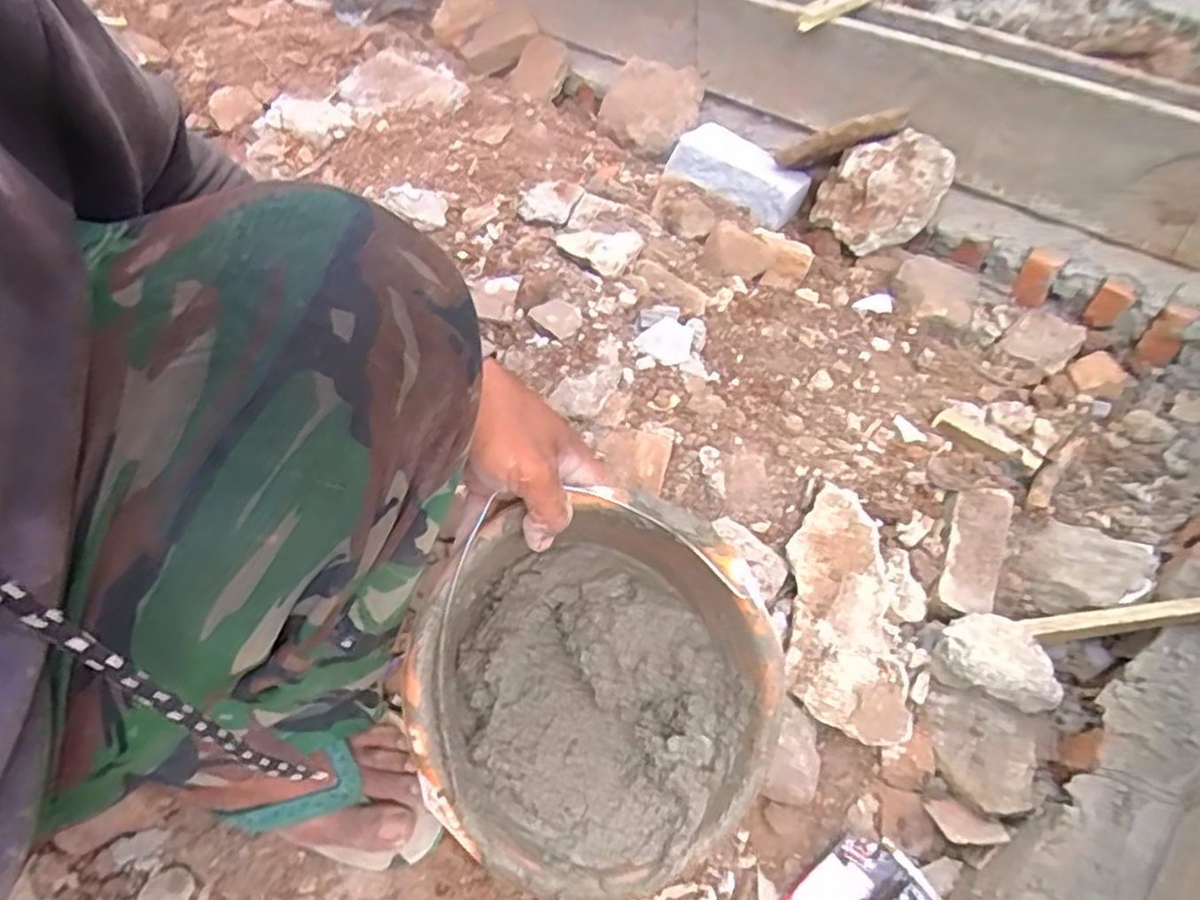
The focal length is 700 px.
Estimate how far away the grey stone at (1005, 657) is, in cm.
62.1
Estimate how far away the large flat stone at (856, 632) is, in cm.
64.6
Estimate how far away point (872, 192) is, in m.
0.971
